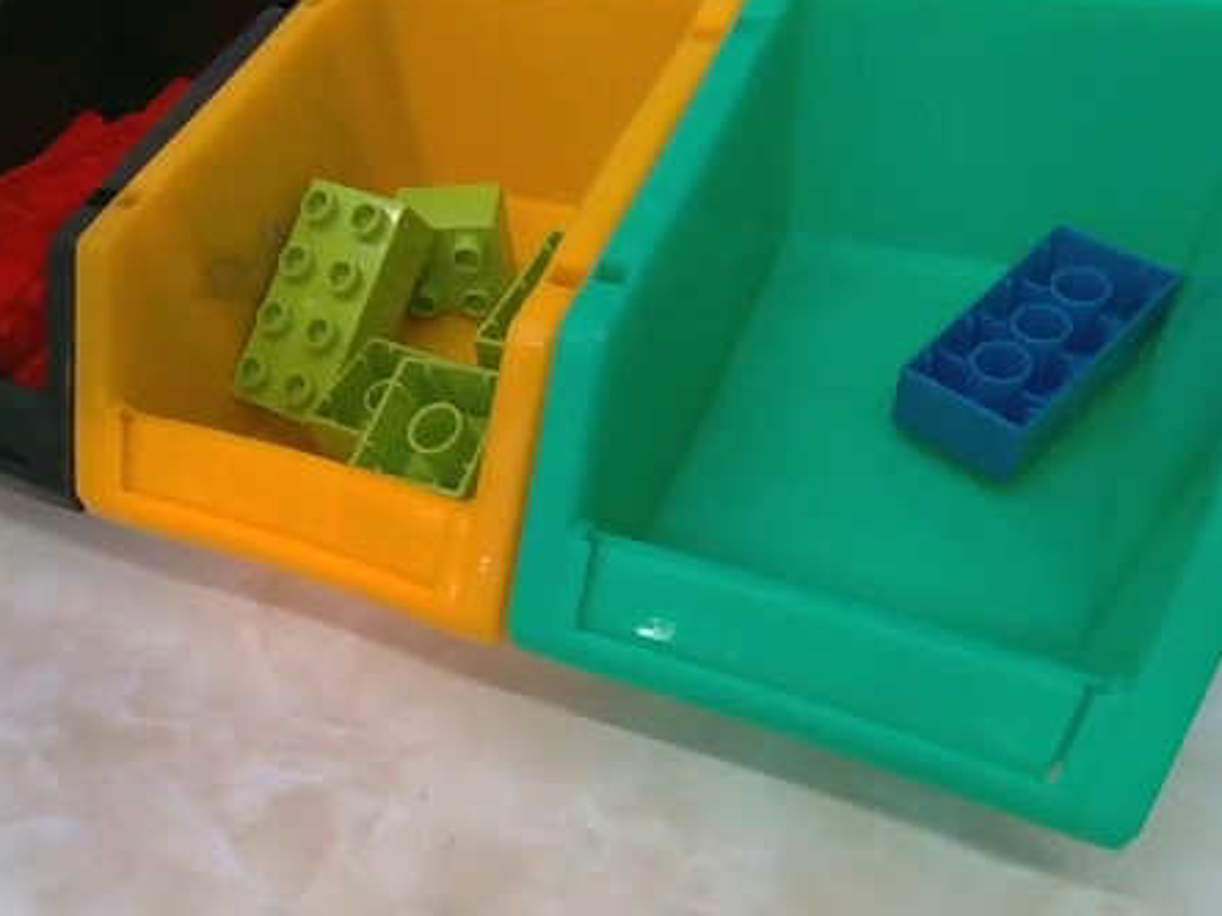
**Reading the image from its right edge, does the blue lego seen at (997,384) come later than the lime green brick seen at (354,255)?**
No

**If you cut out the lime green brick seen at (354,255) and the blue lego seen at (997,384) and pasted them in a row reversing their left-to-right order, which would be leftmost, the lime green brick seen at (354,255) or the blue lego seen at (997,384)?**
The blue lego

